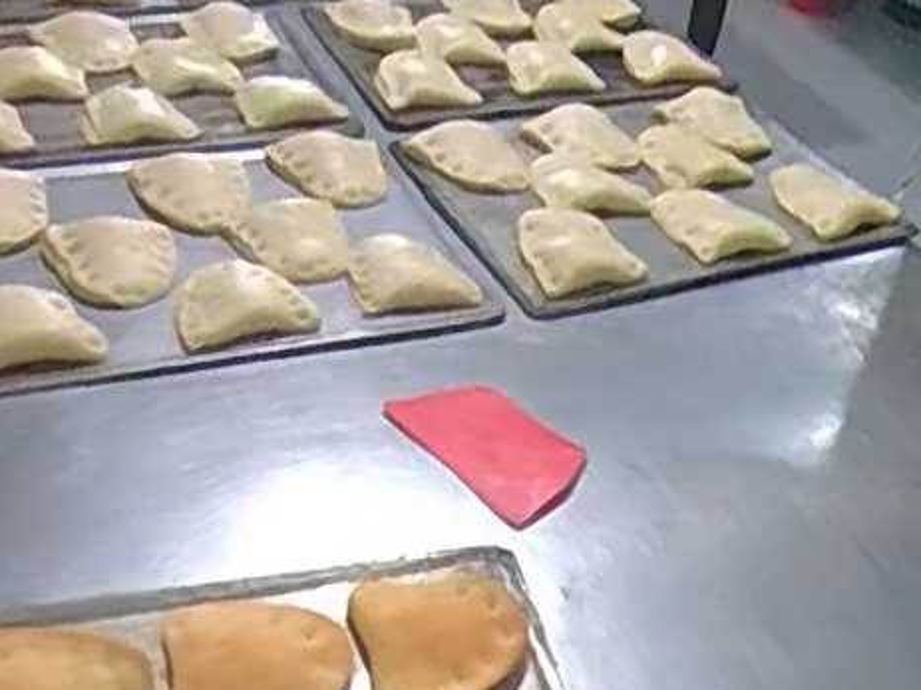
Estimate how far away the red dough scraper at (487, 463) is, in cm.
89.5
